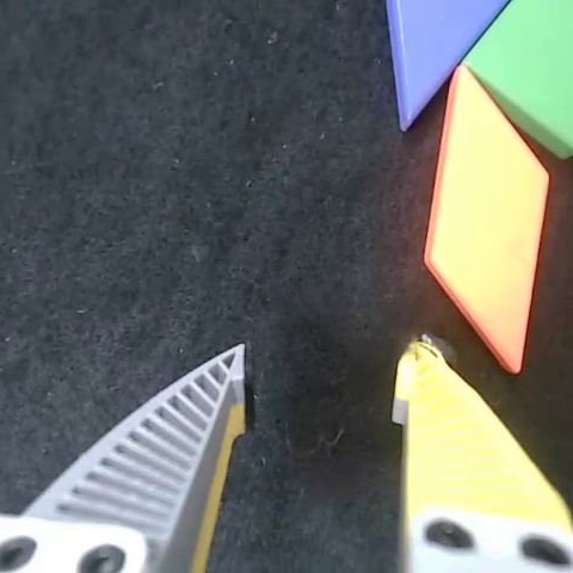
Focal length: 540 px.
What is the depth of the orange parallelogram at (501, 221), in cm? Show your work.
Real size ≈ 2.6 cm
Opposite edges: (431, 211), (541, 227)
Size in the image = √((541 - 431)² + (227 - 211)²) = 111 px
Distance = focal length · real size / size in the image = 540 · 2.6 / 111 = 12.6 cm
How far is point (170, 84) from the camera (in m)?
0.140
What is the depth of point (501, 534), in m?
0.076
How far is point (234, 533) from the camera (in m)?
0.139
